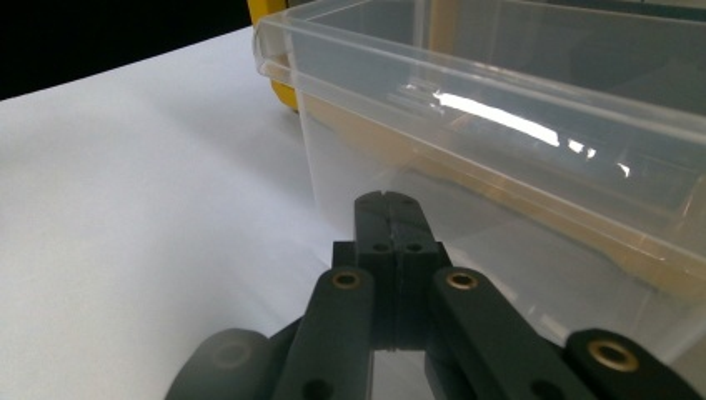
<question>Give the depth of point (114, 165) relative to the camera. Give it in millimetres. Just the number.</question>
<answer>244</answer>
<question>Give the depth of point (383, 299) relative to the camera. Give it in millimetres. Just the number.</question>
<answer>77</answer>
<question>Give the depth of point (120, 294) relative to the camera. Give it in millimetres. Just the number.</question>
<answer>164</answer>
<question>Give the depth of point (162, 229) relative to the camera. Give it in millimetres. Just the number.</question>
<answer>195</answer>
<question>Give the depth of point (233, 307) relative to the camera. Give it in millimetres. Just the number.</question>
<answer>155</answer>
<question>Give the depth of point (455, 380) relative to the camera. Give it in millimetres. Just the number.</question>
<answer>63</answer>
